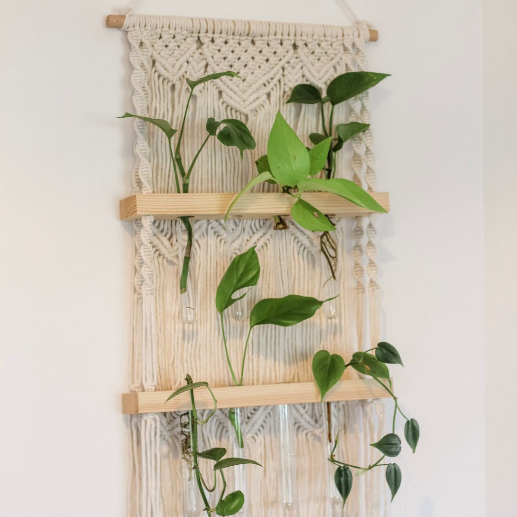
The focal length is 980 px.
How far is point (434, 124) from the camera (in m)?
1.28
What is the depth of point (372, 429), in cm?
119.7
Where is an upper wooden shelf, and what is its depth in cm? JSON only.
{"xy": [240, 208], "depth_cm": 114.9}
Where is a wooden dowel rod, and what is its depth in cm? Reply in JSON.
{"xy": [120, 23], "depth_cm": 119.1}
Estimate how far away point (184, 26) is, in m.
1.20
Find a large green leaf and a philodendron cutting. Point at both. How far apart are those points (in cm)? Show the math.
Large green leaf: at (342, 191), depth ≈ 111.3 cm
Philodendron cutting: at (389, 441), depth ≈ 113.5 cm
Gap in the image plane ≈ 29.4 cm
Depth gap = 113.5 - 111.3 = 2.2 cm
Distance = sqrt(gap in the image plane^2 + depth gap^2) = sqrt(29.4^2 + 2.2^2) = 29.5 cm
